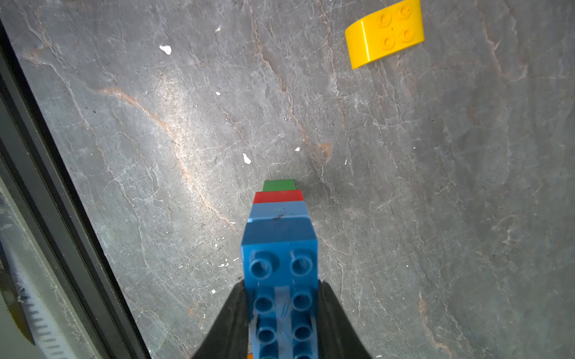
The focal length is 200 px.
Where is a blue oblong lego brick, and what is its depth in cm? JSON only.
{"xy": [272, 210], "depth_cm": 11.1}
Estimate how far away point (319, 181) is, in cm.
21.8
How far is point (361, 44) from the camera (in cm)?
17.1
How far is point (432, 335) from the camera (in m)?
0.280
